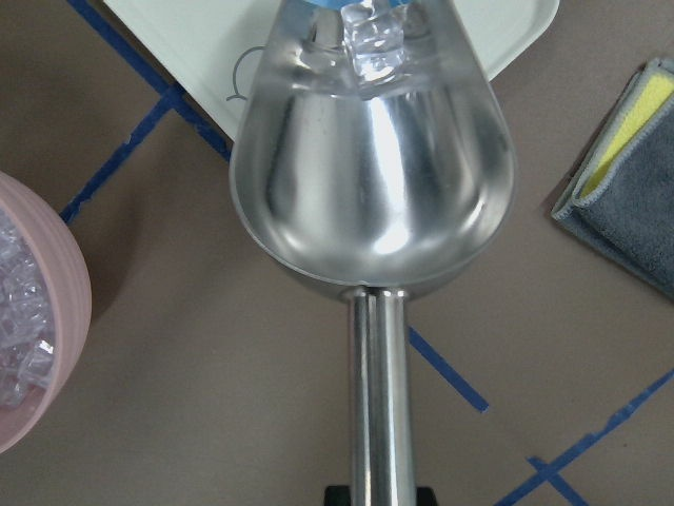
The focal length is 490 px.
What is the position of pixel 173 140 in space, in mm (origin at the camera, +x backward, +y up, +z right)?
(-344, 78, -116)

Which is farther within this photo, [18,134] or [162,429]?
[162,429]

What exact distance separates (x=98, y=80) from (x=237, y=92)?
99 millimetres

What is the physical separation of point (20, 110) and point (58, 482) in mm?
298

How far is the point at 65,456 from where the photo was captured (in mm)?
398

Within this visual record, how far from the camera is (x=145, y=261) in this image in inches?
14.22

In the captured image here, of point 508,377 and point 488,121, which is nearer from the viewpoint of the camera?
point 488,121

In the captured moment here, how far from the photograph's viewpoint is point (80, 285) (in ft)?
0.995

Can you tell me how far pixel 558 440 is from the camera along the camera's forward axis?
14.58 inches

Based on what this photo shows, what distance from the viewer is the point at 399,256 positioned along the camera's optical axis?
14.0 cm

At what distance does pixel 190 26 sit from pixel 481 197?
26.3 centimetres

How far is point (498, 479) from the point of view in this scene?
380mm

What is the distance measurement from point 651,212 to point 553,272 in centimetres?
7.3

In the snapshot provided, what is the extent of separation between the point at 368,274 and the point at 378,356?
0.026 m

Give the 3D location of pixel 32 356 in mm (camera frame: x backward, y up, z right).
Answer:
(-309, -67, -195)

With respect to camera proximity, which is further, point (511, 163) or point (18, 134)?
point (18, 134)

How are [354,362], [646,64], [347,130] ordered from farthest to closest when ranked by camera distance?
[646,64] → [347,130] → [354,362]

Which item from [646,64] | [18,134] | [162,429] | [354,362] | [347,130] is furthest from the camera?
[162,429]

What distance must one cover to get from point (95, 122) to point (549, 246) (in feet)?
1.089

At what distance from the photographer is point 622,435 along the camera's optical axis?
36.6 centimetres

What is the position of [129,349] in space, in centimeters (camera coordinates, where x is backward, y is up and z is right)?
(-37.6, -7.6, -16.1)

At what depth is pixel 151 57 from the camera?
33.3 cm

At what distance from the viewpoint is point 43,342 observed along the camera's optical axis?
1.032 ft
